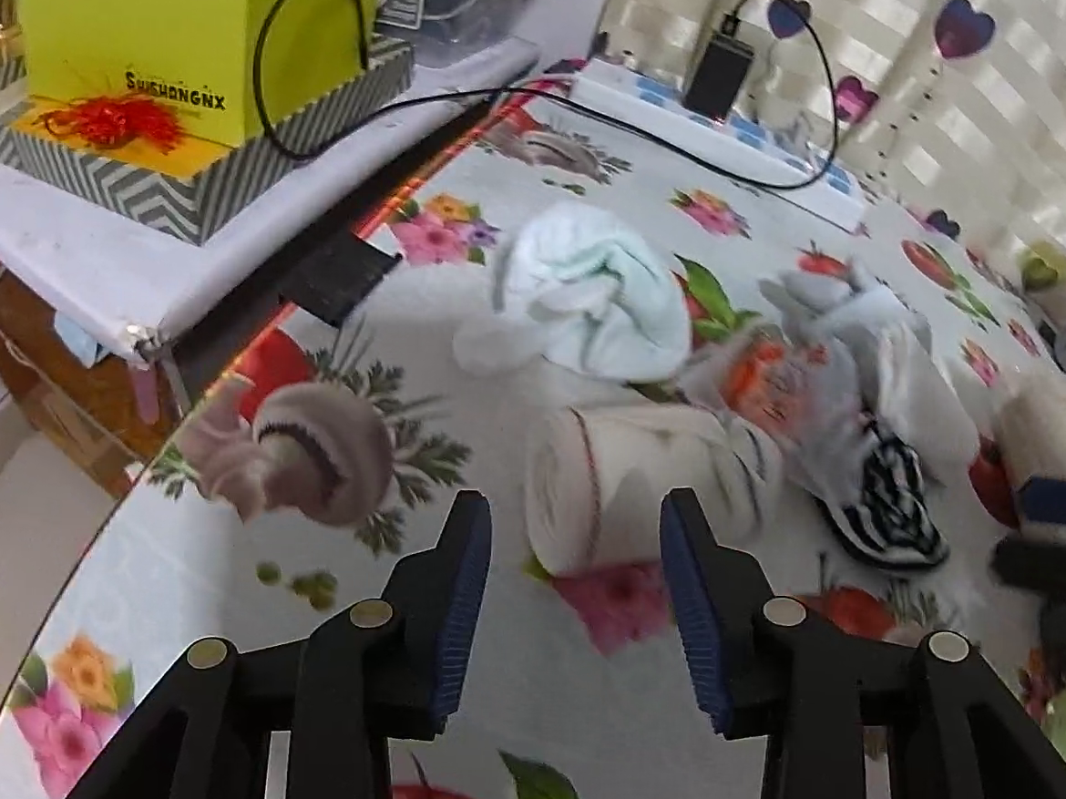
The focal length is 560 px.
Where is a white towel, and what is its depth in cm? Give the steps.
Location: (584, 295)
Endpoints: (570, 369), (577, 203)
Size in the image = sqrt((577 - 570)^2 + (369 - 203)^2) = 166 px
Physical size ≈ 6.5 cm
Distance = focal length * physical size / size in the image = 560 * 6.5 / 166 = 21.9 cm
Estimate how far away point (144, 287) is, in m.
0.190
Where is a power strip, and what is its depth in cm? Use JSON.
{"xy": [742, 147], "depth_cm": 39.7}
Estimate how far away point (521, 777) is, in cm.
12.2
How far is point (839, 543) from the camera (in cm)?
20.4
